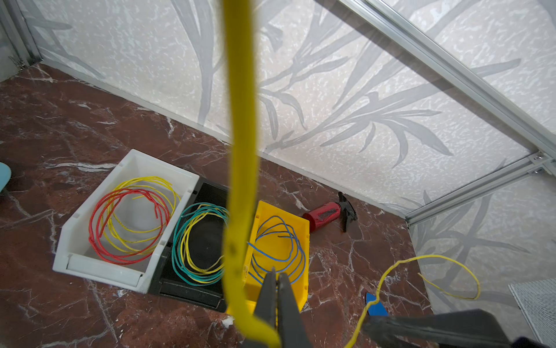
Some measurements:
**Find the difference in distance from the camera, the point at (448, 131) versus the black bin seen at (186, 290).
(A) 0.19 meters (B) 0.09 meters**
A

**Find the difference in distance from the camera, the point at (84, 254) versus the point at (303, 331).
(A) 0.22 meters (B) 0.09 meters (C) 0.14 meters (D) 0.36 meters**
A

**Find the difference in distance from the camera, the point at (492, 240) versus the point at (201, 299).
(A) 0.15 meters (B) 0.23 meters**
B

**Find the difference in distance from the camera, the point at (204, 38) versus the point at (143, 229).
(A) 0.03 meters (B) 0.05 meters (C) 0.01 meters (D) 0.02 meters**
B

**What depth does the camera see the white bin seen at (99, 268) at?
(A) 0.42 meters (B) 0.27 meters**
B

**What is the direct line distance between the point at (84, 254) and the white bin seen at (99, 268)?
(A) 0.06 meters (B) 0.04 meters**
B

